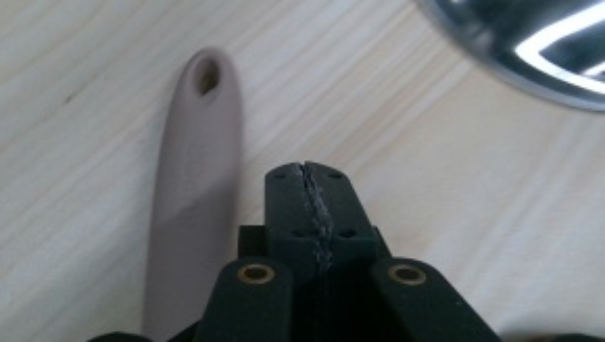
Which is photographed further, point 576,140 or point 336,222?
point 576,140

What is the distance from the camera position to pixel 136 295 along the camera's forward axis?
4.84 inches

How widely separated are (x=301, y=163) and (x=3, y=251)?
3.51 inches

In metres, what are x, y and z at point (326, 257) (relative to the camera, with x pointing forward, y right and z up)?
(0.080, 0.004, -0.015)

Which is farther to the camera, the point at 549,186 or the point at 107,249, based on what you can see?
the point at 549,186

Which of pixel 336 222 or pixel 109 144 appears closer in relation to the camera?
pixel 336 222

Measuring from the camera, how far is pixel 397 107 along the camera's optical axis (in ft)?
0.478

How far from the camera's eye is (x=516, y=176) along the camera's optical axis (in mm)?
146

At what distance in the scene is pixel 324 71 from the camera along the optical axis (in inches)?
5.71

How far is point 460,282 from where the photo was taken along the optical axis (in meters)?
0.136

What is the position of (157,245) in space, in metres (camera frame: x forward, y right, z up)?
(0.123, -0.040, -0.021)

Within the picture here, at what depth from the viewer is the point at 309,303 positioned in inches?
3.18

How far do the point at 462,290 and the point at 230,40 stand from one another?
0.340ft

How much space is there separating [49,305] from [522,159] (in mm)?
147

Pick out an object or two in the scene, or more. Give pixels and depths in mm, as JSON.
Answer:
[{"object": "beige wooden spatula handle", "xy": [192, 197], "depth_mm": 124}]

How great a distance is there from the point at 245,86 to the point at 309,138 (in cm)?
2.6

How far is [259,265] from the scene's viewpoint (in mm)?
75

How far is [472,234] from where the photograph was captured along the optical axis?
0.140m
